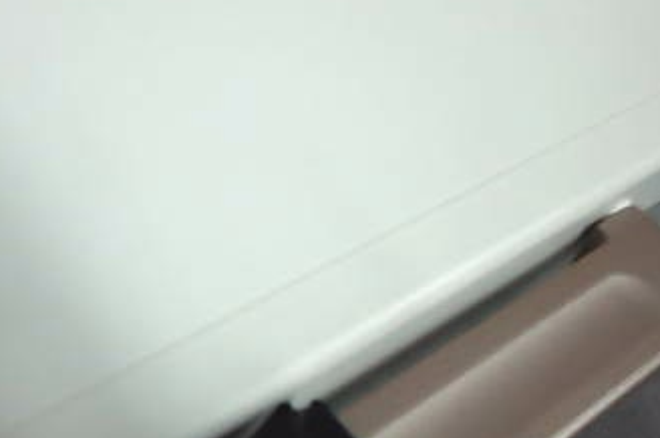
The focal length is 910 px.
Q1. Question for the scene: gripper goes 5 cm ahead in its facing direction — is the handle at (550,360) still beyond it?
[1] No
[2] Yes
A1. 1

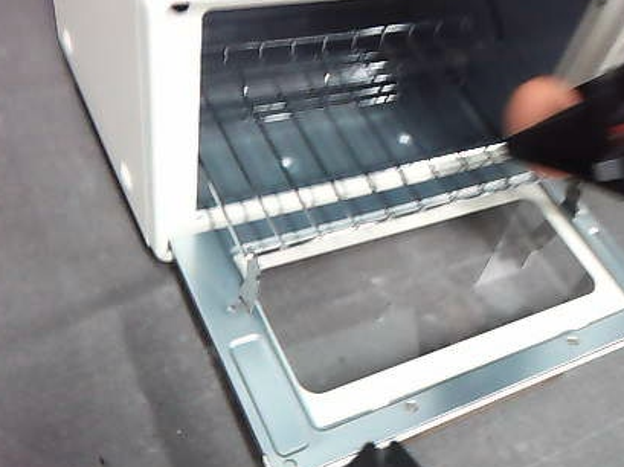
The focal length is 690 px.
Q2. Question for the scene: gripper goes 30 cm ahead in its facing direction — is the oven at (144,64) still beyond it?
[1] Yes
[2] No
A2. 2

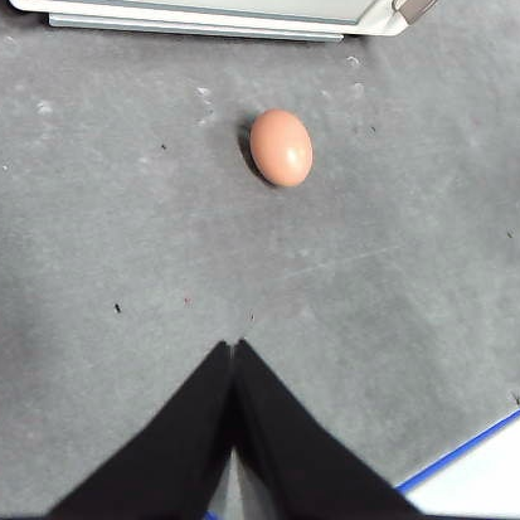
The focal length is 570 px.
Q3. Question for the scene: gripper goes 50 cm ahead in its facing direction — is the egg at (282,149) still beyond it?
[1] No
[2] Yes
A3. 1

